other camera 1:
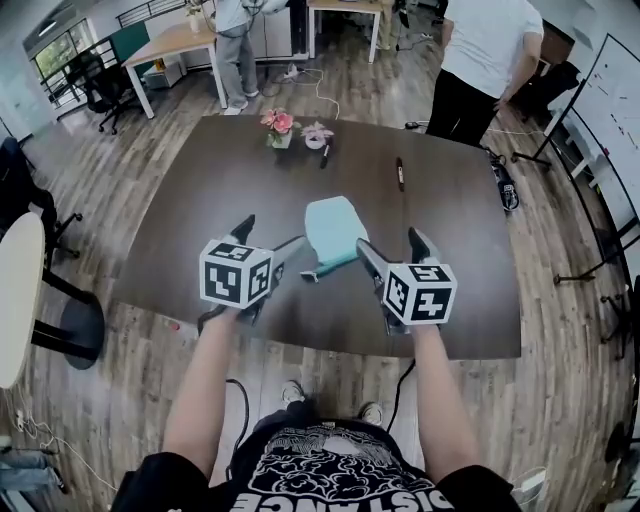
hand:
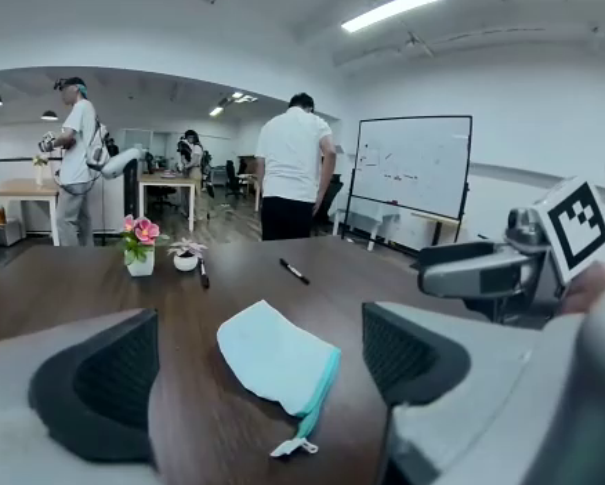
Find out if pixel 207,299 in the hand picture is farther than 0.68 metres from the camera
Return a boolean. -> False
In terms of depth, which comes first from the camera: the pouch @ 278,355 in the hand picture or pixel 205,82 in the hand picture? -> pouch @ 278,355 in the hand picture
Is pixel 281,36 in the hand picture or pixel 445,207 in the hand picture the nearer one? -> pixel 445,207 in the hand picture
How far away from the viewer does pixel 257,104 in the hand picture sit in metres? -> 4.49
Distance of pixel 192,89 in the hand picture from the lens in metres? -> 3.71
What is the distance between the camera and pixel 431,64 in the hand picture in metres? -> 2.14
